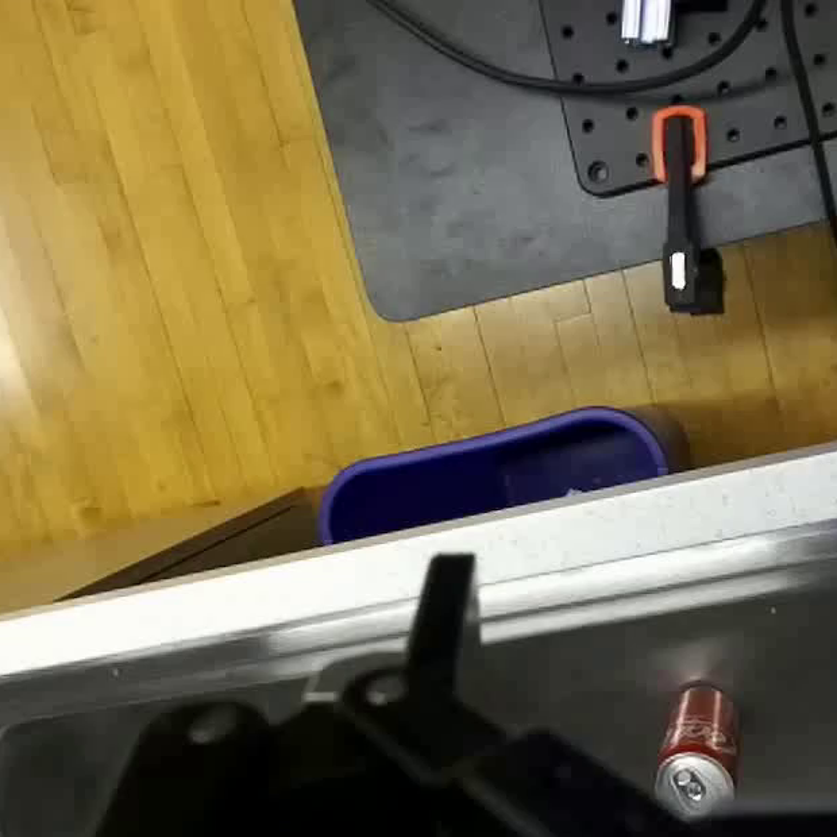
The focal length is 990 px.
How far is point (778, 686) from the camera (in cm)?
65.8
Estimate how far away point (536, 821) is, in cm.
8.7
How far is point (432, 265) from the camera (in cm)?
63.3
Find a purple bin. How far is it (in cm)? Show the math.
Pixel: (497, 466)
Endpoints: (320, 505), (665, 433)
Size in pixels = √((665 - 320)² + (505 - 433)²) = 352 px
Actual size ≈ 42.6 cm
Distance from the camera = focal length × actual size / size in pixels = 990 × 42.6 / 352 = 119.8 cm
